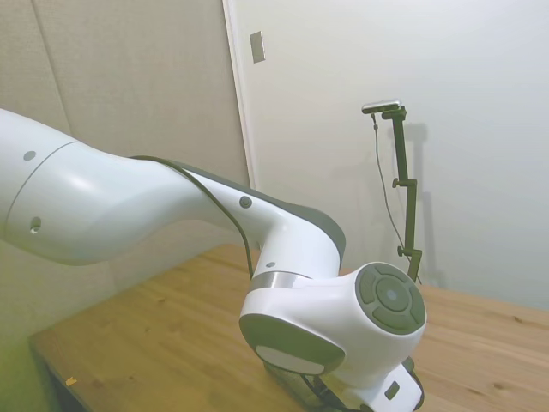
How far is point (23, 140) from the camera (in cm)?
27.7
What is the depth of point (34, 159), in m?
0.273
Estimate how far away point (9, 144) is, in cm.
27.1
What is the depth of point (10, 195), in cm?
26.5
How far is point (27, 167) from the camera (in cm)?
26.9
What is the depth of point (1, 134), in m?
0.273
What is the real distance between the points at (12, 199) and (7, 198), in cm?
0.4
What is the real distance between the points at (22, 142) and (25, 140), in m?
0.003
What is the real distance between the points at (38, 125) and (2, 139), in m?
0.035
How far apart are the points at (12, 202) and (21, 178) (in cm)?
2.1
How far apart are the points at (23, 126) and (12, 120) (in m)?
0.011
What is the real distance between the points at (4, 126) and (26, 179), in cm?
5.3
